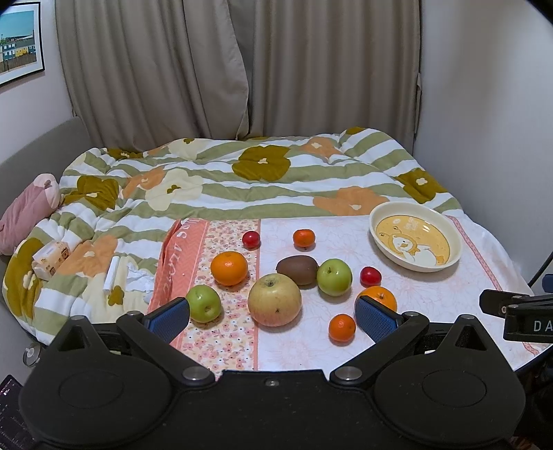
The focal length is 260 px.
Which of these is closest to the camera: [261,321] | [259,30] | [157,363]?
[157,363]

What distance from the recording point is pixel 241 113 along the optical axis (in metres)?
1.189

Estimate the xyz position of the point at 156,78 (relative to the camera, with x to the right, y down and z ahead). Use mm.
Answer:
(-635, -889, 1110)

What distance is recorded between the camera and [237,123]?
48.73 inches

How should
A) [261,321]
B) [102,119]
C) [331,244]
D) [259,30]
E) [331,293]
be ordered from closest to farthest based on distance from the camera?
[261,321] < [331,293] < [331,244] < [259,30] < [102,119]

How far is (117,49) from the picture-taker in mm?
968

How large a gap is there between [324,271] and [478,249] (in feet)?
1.244

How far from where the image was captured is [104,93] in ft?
3.722

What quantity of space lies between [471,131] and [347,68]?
0.740 metres

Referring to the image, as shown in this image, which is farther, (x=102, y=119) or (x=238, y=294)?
(x=102, y=119)

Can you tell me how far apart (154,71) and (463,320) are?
1.563 metres

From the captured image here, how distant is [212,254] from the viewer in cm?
46.0

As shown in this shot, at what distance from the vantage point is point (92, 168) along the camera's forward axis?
1.049 metres

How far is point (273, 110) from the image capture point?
132.7cm

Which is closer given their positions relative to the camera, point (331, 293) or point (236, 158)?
point (331, 293)

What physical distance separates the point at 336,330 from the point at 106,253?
0.765 metres

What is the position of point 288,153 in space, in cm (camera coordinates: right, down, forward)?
(7.1, -37.5, 106.5)

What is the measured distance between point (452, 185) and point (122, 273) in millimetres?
1480

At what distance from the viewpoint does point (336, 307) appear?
36.2 cm

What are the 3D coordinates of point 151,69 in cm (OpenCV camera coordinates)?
(-66.0, -93.6, 107.2)

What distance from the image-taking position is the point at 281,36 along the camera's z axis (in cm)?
102.9

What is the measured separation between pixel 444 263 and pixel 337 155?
88.5 cm
